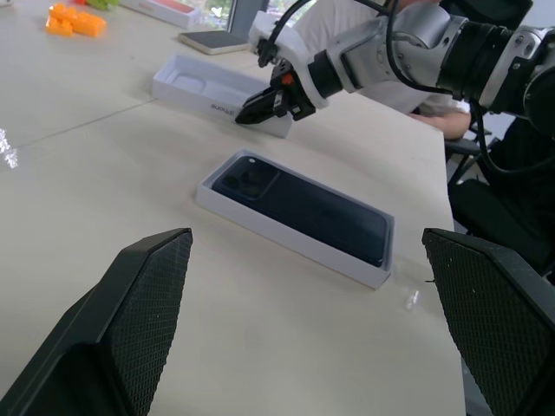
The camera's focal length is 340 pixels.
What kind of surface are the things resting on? A pale, smooth tabletop
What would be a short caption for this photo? Robot arm at work beside a boxed phone
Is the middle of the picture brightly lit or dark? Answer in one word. Bright
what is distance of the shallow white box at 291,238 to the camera About 0.269 m
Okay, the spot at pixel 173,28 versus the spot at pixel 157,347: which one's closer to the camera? The spot at pixel 157,347
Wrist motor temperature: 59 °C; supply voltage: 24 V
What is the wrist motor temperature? The wrist motor temperature is 59 °C.
